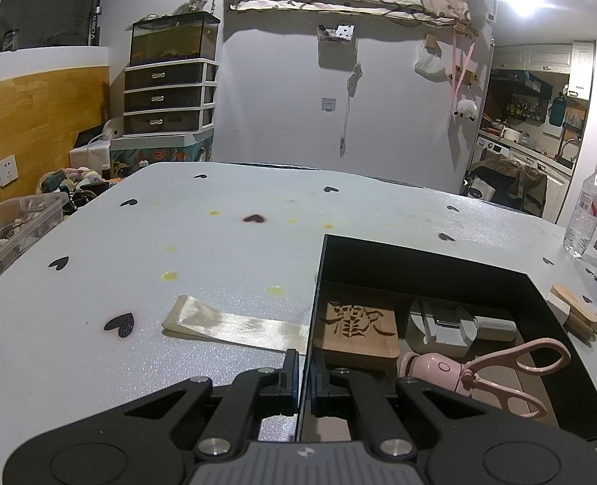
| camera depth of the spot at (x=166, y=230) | 37.1 cm |
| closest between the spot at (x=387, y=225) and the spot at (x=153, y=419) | The spot at (x=153, y=419) |
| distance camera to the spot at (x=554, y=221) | 163.5 cm |
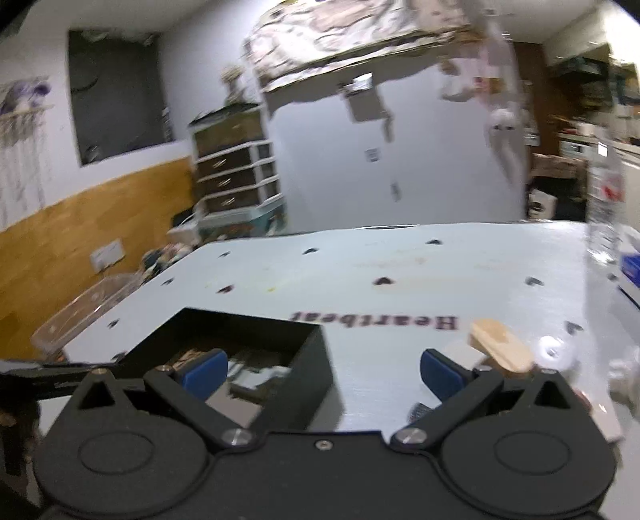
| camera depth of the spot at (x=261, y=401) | 27.2 cm |
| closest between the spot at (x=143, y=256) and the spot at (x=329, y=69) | The spot at (x=329, y=69) |
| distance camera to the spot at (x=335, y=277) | 49.9 cm |
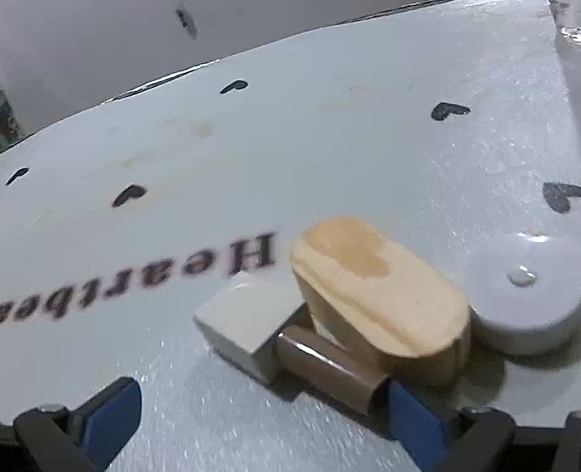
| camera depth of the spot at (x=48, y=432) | 7.6 cm |
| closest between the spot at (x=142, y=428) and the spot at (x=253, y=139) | The spot at (x=142, y=428) |
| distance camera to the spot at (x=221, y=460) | 16.3 cm |
